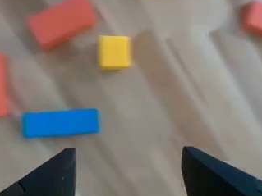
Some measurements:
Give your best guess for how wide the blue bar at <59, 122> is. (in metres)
0.026 m
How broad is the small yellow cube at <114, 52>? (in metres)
0.033 m
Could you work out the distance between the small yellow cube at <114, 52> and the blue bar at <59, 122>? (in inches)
3.6 in
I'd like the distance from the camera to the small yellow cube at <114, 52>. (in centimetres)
26.4 cm
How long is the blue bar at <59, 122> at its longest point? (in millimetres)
79 mm
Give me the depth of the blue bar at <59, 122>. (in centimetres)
27.4 cm
